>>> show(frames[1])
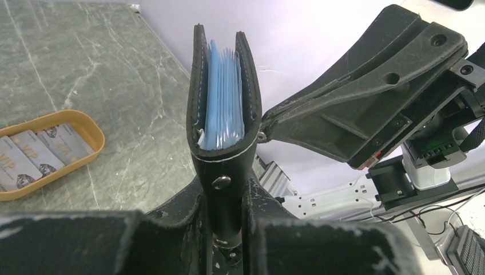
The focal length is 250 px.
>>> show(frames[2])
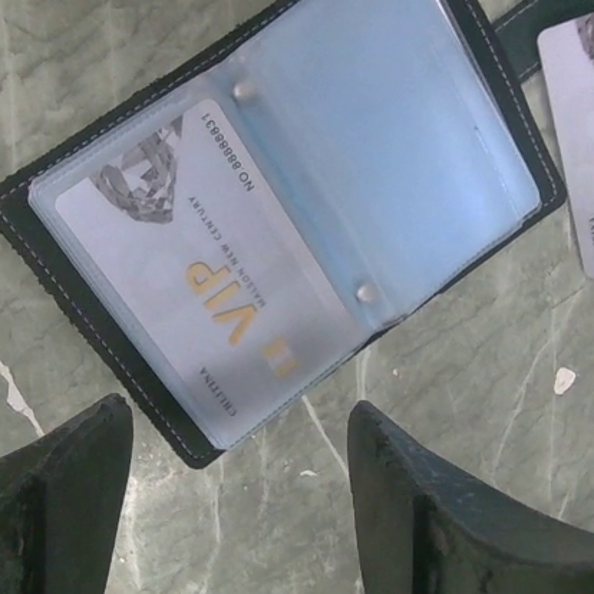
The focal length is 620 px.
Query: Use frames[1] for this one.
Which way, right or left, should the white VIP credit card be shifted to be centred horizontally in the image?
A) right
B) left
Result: A
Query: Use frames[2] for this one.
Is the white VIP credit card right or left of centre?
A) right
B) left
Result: B
